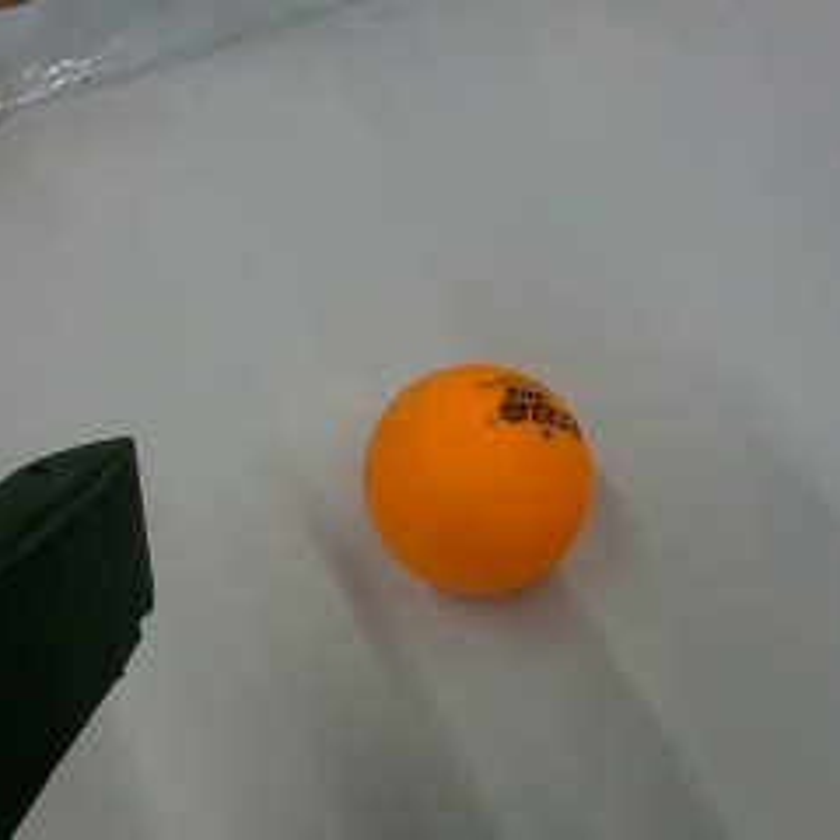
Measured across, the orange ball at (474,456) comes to 37 mm.
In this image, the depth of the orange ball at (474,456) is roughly 118 mm.
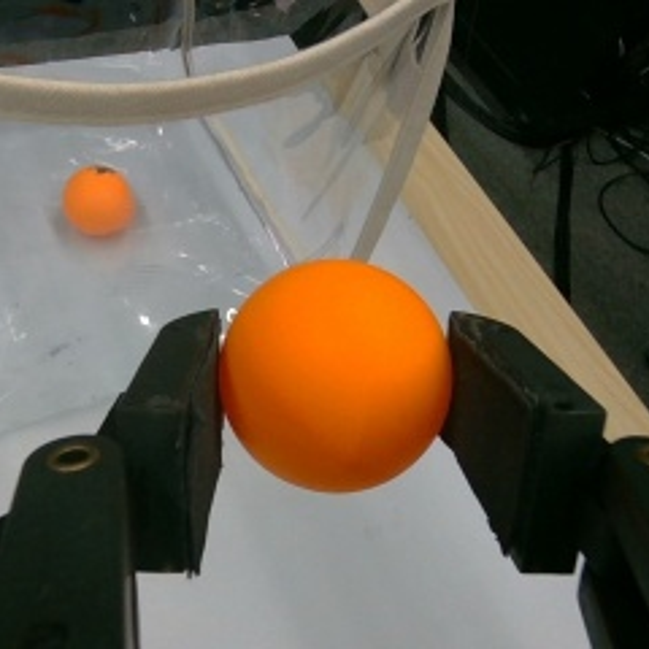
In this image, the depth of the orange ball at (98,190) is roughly 335 mm.
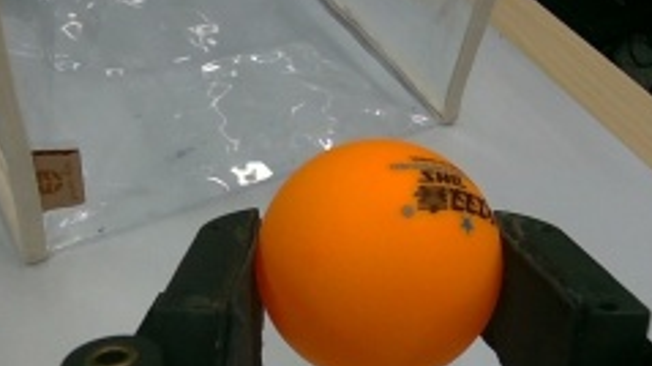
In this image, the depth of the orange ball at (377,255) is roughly 70 mm.
